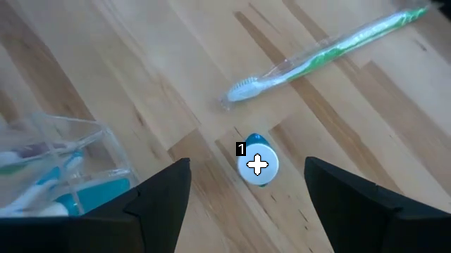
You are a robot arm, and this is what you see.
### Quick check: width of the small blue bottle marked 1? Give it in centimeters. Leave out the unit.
2.4

